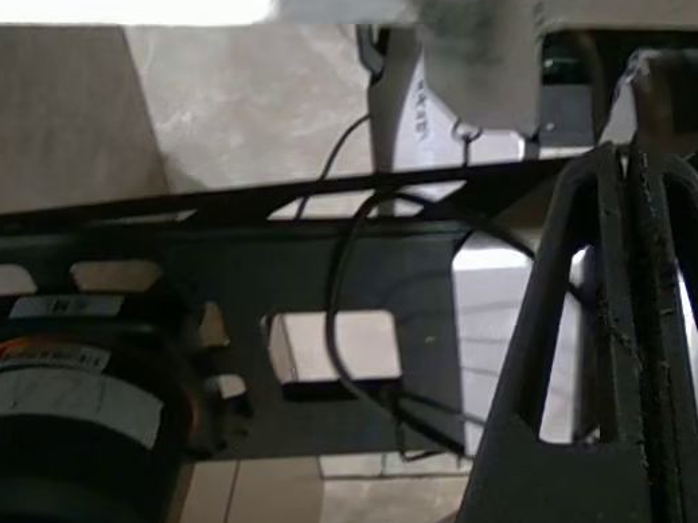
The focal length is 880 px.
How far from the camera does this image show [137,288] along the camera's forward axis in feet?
1.16

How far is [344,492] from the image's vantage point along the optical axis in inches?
59.04

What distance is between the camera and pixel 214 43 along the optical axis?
102.0cm

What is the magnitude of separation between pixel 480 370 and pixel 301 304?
0.08 m

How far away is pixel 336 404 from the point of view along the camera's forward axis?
392mm

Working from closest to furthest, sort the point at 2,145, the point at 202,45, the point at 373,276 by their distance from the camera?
the point at 373,276, the point at 2,145, the point at 202,45

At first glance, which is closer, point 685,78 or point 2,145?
point 685,78

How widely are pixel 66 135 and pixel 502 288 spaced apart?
2.231 feet

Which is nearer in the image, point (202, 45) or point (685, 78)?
point (685, 78)

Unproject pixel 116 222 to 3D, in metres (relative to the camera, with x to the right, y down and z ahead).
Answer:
(-0.083, -0.015, 0.348)

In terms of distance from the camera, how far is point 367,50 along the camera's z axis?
2.663ft

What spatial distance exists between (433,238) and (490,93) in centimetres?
14.1

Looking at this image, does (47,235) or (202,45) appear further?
(202,45)

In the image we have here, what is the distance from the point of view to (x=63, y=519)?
315 mm

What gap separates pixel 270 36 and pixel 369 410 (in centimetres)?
68.2

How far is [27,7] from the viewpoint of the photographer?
20.2 cm

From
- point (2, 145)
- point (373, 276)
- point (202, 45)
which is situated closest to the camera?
point (373, 276)

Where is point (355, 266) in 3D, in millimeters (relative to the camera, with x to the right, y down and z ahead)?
(3, 2, 335)

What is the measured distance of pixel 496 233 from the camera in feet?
1.05

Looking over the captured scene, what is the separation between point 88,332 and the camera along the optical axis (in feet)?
1.14

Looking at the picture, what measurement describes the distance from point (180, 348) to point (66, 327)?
0.131 ft

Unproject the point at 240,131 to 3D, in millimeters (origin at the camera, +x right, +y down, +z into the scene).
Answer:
(-124, -156, 1086)

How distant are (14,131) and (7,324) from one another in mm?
522
